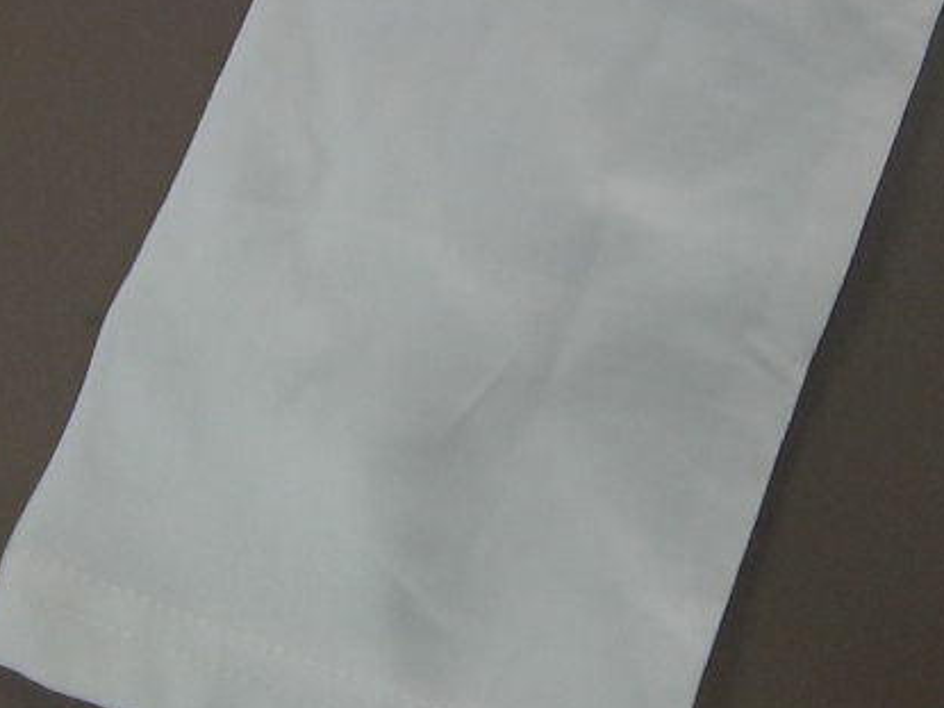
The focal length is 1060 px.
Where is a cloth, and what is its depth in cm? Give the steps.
Pixel: (390, 515)
Edge pixels: (222, 71), (833, 295)
Apparent span = √((833 - 222)² + (295 - 71)²) = 651 px
True span ≈ 12.6 cm
Distance from the camera = focal length · true span / apparent span = 1060 · 12.6 / 651 = 20.5 cm
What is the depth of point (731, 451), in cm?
19.0
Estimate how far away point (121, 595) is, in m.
0.187
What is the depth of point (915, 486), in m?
0.189
